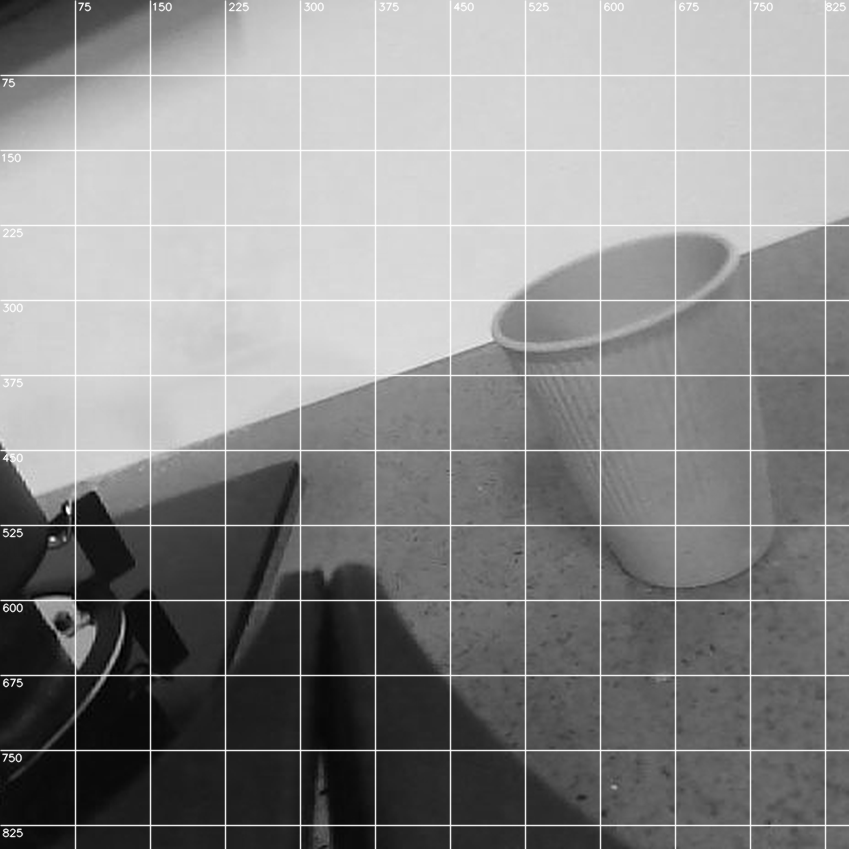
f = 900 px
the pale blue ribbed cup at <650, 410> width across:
6.8 cm
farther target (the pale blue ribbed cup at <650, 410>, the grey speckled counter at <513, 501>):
the grey speckled counter
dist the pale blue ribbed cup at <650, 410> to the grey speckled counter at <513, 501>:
14.6 cm
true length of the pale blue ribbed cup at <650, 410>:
12.4 cm
